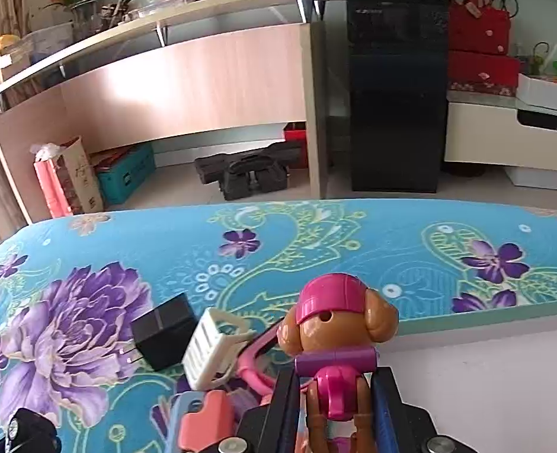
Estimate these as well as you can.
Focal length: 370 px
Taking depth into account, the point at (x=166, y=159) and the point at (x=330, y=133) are 83.8 cm apart.
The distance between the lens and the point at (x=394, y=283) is 28.7 cm.
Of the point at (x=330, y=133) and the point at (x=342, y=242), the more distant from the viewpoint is the point at (x=330, y=133).
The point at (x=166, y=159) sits 177.7 cm from the camera.
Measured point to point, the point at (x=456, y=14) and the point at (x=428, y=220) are 119.0 cm apart.
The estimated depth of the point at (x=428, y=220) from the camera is 34.7 cm.
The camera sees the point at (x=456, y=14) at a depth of 107.6 cm.
